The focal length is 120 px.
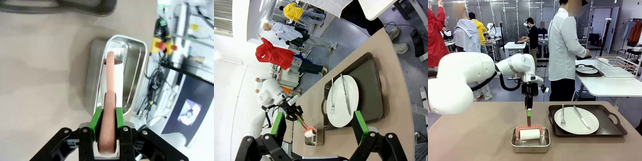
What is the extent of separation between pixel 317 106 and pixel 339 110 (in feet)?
0.925

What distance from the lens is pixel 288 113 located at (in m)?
0.699

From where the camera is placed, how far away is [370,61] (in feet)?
1.606

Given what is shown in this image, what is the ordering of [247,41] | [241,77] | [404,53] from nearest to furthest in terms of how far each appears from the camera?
[404,53] < [247,41] < [241,77]

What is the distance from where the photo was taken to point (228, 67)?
433.3 centimetres

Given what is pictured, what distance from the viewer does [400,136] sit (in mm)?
289

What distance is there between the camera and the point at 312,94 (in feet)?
3.217

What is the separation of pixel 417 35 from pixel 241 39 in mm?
5158

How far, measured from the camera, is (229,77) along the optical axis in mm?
4235

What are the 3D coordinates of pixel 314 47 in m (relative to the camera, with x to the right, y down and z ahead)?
(-0.205, -1.166, 3.918)

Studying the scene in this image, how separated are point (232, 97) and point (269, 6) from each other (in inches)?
162.00

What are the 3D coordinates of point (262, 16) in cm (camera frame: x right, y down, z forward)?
(-245.7, -277.4, 416.5)

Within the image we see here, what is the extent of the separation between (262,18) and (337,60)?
160.68 inches

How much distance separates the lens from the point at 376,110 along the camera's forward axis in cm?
40.4

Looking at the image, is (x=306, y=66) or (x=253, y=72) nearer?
(x=306, y=66)

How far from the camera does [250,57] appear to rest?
181.20 inches

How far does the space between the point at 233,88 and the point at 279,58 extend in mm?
3719

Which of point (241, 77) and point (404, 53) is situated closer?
point (404, 53)

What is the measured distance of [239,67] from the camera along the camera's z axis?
15.350 ft

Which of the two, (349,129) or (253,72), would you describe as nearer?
(349,129)

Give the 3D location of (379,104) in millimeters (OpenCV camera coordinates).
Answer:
(210, 80, 398)

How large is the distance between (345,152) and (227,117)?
506.8 cm

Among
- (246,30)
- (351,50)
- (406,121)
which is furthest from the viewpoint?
(246,30)
